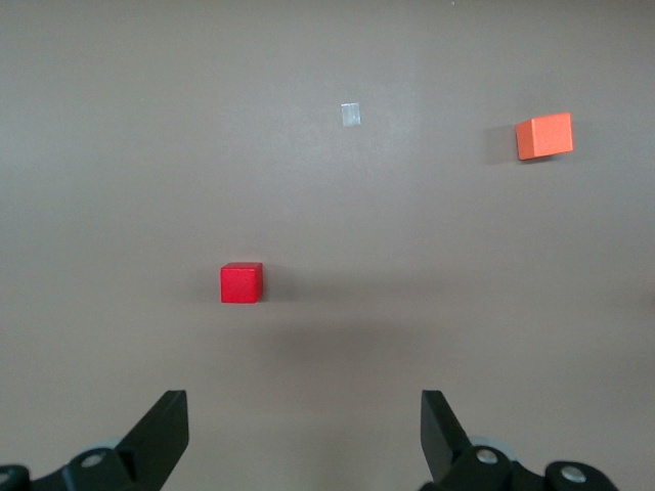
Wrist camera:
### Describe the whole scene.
A plain grey surface fills the view, with a red block left of centre and an orange block toward the upper right. A small, pale rectangular patch lies near the top middle. Two black gripper fingers reach in from the bottom corners.

### In this image, is pixel (x=120, y=477) over 8 cm away from the camera?
yes

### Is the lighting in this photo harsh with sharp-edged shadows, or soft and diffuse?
Soft and diffuse

### Does pixel (x=22, y=217) fall at a range of less than 30 cm from the camera?
no

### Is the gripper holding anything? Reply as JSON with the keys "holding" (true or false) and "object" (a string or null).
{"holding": false, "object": null}

